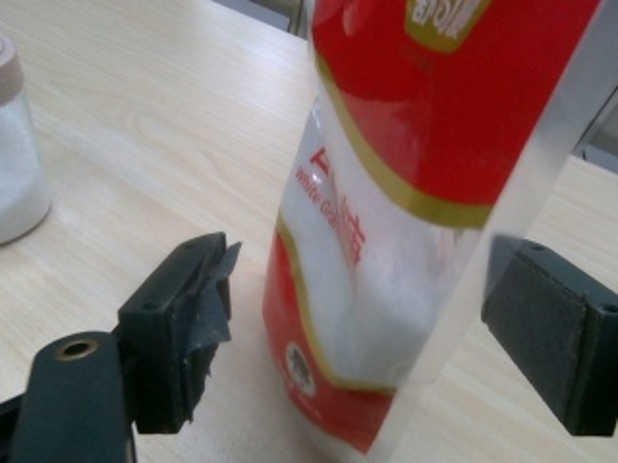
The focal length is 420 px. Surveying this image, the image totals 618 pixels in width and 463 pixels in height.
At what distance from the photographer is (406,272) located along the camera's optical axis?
10.9 cm

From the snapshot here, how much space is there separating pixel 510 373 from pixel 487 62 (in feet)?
0.690

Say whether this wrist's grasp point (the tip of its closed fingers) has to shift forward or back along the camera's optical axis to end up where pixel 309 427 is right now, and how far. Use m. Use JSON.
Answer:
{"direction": "forward", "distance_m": 0.076}

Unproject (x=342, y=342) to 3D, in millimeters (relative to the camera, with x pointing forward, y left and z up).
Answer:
(138, -11, -37)

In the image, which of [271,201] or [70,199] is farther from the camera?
[271,201]

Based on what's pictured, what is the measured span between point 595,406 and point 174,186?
0.271 m

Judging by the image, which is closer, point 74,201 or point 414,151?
point 414,151

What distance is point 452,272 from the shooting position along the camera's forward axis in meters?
0.103

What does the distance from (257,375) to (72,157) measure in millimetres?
207

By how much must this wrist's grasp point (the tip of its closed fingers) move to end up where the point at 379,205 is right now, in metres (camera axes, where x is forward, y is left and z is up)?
(-0.005, -0.007, 0.013)

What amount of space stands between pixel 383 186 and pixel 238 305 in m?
0.147

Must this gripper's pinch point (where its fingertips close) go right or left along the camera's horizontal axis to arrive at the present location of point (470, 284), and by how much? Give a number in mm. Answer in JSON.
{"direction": "right", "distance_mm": 27}

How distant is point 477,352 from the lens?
242 mm

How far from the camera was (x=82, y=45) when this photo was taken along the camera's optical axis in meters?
0.428

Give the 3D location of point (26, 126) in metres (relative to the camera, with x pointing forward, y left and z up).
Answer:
(0.216, 0.144, 0.054)

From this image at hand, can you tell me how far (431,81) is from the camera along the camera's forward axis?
0.085 meters

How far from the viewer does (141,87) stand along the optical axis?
0.390 metres

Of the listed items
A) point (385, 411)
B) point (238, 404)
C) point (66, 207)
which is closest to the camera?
point (385, 411)

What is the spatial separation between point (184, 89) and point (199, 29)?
176 millimetres

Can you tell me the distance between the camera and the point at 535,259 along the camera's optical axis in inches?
3.33

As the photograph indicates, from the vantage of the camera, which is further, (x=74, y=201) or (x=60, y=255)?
(x=74, y=201)

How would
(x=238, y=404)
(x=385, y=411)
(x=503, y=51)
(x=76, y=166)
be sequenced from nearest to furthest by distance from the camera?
(x=503, y=51)
(x=385, y=411)
(x=238, y=404)
(x=76, y=166)

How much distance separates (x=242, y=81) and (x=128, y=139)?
16.4 cm

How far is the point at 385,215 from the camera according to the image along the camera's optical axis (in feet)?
0.349

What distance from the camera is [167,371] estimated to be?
2.75 inches

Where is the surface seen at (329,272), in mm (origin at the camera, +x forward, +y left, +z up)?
(147, -7, -15)

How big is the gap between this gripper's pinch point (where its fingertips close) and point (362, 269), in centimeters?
0.9
